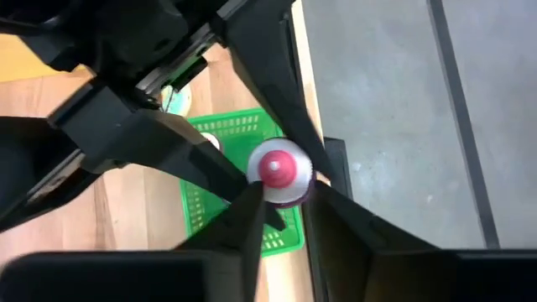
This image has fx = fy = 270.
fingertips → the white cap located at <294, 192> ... 6 millimeters
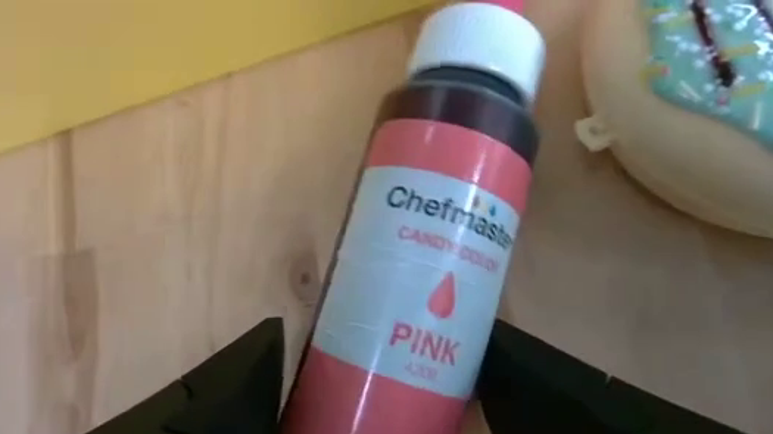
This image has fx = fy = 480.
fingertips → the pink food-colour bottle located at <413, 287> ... 32 millimeters
